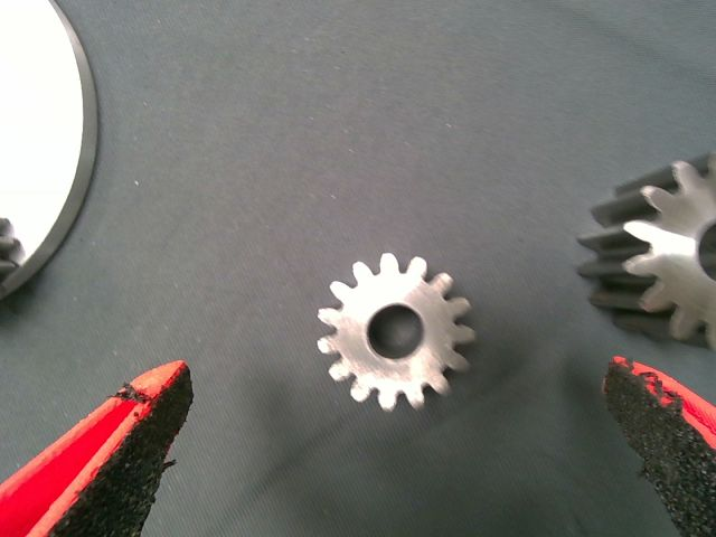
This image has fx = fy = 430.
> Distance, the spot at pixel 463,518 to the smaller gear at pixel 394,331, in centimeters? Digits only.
6.7
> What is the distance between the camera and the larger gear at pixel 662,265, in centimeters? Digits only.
11.1
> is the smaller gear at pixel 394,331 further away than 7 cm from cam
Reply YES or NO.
YES
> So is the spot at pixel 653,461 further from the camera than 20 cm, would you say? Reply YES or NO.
NO
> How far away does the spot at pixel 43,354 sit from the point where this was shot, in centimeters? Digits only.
14.7
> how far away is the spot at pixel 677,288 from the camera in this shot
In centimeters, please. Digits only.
11.1
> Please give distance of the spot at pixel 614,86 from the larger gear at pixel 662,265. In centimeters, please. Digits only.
6.8
